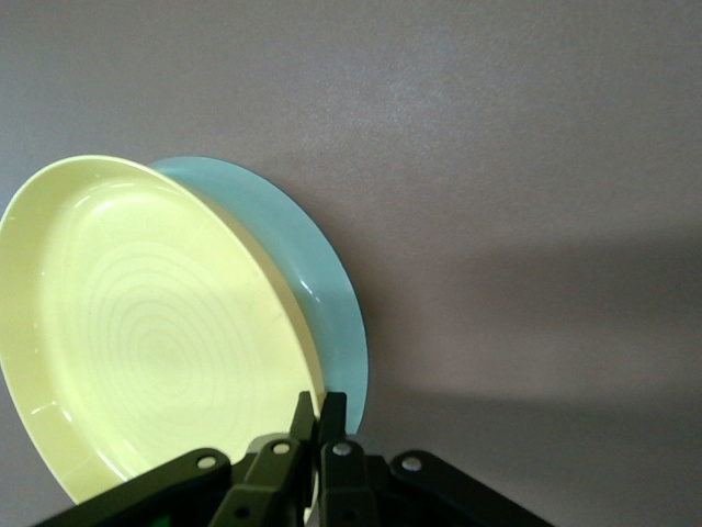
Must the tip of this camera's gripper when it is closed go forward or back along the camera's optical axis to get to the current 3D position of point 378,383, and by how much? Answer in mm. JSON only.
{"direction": "forward", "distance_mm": 21}

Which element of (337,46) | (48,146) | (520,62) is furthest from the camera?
(48,146)

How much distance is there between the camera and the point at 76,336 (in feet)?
0.709

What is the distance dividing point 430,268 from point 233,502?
10.8 cm

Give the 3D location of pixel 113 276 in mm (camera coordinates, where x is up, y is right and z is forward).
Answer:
(-5, -112, 197)

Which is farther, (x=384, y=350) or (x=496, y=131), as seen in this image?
(x=384, y=350)

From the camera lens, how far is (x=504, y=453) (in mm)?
170

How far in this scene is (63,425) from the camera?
0.726 ft

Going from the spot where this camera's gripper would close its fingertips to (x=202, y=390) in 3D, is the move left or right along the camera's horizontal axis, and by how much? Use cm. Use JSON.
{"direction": "left", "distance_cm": 5.8}

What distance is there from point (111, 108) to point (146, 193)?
74mm

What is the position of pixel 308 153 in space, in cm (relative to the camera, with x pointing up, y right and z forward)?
(4.7, -1.9, 17.8)

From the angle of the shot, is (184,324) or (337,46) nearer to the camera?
(337,46)

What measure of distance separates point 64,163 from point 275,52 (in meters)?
0.095

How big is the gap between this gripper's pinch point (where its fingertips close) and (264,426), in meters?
0.033

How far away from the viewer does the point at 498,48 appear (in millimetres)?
145

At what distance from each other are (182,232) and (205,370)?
0.206 ft

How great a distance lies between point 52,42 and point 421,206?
21.5 centimetres

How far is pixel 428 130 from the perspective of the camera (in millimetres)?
159

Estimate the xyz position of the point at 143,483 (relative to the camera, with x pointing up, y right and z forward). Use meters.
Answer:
(-0.053, -0.051, 0.102)

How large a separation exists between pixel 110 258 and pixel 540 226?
184mm

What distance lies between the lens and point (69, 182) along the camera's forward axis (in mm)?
177

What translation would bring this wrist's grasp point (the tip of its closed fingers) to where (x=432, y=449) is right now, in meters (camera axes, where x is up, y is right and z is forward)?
(-0.019, 0.045, 0.017)

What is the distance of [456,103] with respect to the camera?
15.3cm

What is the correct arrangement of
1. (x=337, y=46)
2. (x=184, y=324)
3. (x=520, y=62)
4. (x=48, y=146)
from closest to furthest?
(x=520, y=62) → (x=337, y=46) → (x=184, y=324) → (x=48, y=146)

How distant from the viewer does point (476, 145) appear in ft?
0.503

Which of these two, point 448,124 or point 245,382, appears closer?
point 448,124

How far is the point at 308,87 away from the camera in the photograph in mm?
173
